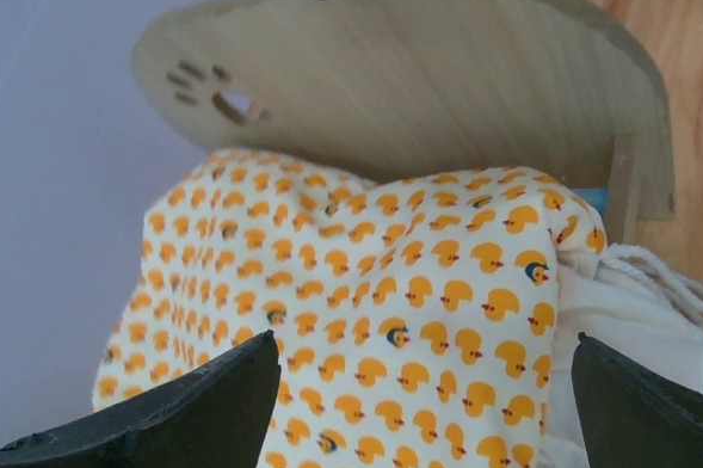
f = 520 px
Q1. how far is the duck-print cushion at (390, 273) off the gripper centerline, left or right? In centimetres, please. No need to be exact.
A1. 2 centimetres left

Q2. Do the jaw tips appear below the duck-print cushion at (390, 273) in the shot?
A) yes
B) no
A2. A

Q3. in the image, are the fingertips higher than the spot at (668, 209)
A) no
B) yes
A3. A

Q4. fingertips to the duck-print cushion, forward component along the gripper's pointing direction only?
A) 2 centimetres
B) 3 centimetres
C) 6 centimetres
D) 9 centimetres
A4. D

